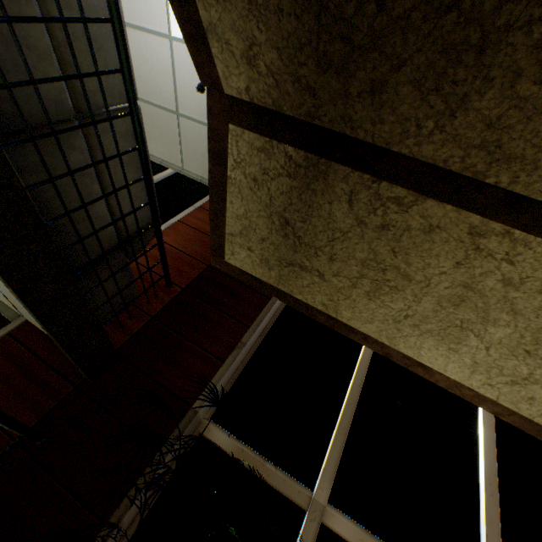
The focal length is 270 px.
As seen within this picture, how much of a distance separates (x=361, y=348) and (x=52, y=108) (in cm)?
355

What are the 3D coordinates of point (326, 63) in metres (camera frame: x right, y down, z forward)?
(0.31, -1.15, 1.51)

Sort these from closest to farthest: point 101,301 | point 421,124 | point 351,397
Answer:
point 421,124
point 101,301
point 351,397

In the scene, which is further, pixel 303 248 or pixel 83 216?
pixel 303 248

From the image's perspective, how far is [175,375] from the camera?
105 inches

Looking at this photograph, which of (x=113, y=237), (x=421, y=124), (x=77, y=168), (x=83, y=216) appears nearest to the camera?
(x=421, y=124)

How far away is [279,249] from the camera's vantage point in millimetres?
2924

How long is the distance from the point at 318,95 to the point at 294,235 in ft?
4.10

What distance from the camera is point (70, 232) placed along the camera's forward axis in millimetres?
2029

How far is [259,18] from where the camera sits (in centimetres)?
147

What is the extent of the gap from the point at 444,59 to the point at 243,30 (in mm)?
1103

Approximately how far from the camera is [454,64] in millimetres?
1213

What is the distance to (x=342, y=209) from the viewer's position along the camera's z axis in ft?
7.51

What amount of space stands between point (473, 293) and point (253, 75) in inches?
91.4

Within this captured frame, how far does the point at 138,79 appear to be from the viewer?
15.1ft

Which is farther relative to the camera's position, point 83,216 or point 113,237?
point 113,237

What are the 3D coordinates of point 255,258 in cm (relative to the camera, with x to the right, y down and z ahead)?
(-19, -15, 321)

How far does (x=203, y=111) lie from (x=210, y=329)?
3502mm

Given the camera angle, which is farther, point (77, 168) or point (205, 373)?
point (205, 373)

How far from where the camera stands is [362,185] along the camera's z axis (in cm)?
208

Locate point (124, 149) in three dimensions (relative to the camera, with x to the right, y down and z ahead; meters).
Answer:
(-1.15, -0.95, 2.13)

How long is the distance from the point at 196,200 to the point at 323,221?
10.7 ft

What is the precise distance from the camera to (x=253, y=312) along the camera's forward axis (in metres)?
3.29
